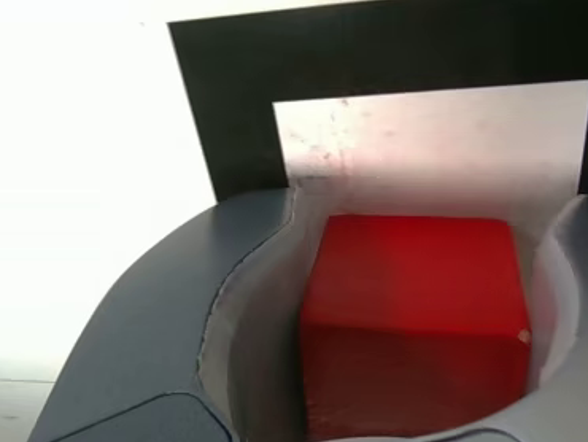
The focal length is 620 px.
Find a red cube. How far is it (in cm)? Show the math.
Pixel: (415, 323)
Edge pixels: (299, 330), (526, 316)
Apparent size = √((526 - 299)² + (330 - 316)²) = 227 px
Physical size ≈ 4.0 cm
Distance = focal length · physical size / apparent size = 620 · 4.0 / 227 = 10.9 cm
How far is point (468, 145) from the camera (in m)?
0.127
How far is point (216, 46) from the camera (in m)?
0.122
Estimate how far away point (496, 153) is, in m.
0.127
